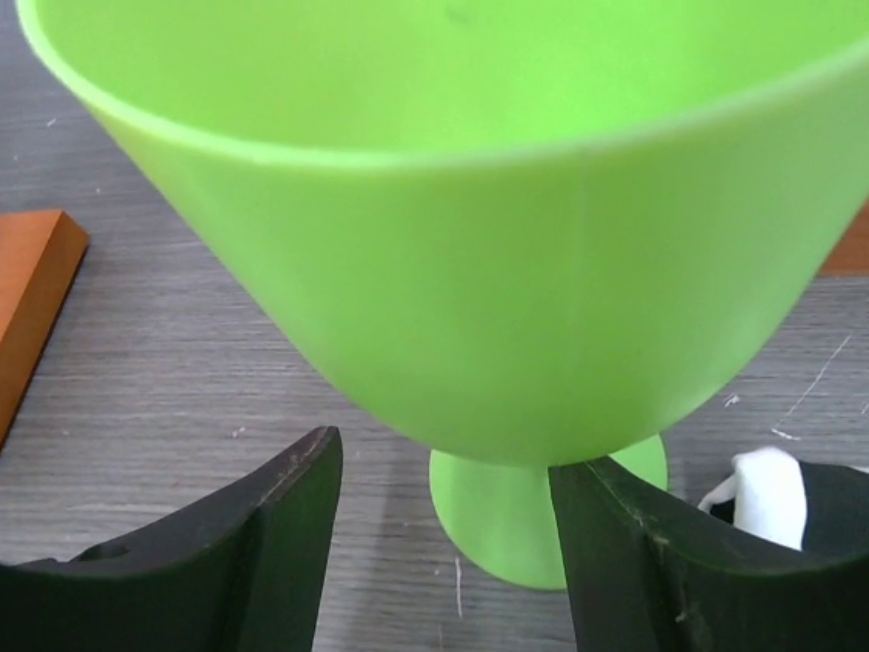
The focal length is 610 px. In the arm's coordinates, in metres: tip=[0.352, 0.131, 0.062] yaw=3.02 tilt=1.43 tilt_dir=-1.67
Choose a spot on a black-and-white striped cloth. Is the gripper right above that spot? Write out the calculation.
Black-and-white striped cloth: pixel (814, 508)
Spot straight below the gripper: (470, 505)
Gap right in the picture ≈ 0.089 m
Gap up in the picture ≈ -0.014 m
Picture right, in the arm's axes = (cos(yaw), sin(yaw)) = (cos(3.02), sin(3.02)) = (-0.993, 0.121)
Picture up, in the arm's axes = (-sin(yaw), cos(yaw)) = (-0.121, -0.993)
Move = gap right * picture right + gap up * picture up = 0.089 * (-0.993, 0.121) + (-0.014) * (-0.121, -0.993) = (-0.087, 0.025) m
Goal = tip + move = (0.352, 0.131) + (-0.087, 0.025) = (0.265, 0.156) m
Length of the move = sqrt((-0.087)^2 + 0.025^2) = 0.091 m
Lined up (within 0.02 m)? 0.091 >= 0.02, so no
